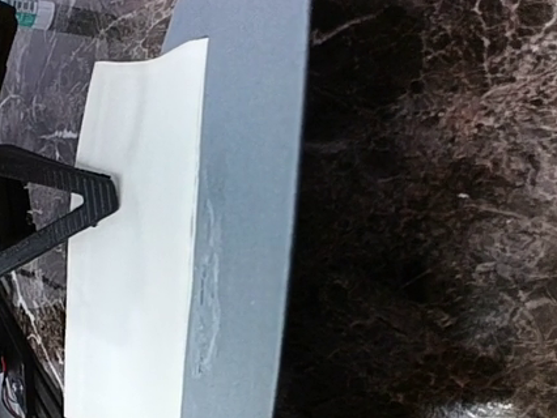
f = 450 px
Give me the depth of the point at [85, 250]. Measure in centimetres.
21.3
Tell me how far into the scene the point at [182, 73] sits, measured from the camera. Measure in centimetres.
16.2
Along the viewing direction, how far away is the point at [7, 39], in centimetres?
19.3
